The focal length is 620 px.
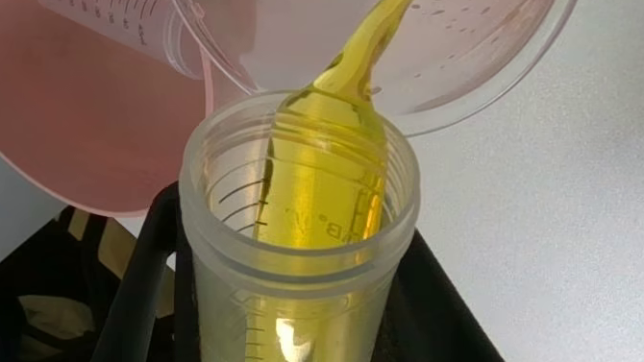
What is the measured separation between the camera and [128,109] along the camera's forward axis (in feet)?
0.899

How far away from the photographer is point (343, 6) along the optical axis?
0.239m

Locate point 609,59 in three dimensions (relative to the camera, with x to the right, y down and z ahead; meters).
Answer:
(0.087, -0.037, 0.209)

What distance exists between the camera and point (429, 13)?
8.69 inches

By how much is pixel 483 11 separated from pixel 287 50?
0.081 meters

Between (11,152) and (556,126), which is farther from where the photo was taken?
(11,152)

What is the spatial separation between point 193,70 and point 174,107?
7.8 cm

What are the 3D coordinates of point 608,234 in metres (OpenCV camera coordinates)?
(0.102, 0.020, 0.242)

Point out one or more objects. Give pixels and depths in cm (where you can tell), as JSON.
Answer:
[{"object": "empty clear tube", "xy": [114, 4]}, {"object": "yellow tube", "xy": [299, 292]}, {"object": "thin yellow stream", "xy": [384, 24]}, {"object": "pink bowl", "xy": [19, 61], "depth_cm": 26.1}]

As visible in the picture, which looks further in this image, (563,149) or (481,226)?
(481,226)

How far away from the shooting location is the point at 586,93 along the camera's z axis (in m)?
0.218

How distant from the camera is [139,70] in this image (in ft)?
0.910

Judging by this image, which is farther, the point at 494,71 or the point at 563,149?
the point at 563,149

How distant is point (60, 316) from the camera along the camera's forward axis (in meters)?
0.916

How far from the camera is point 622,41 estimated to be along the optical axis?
205 millimetres

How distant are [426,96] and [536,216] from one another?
0.456 feet

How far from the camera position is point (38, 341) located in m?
0.864

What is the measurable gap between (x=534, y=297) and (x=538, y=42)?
18.7cm
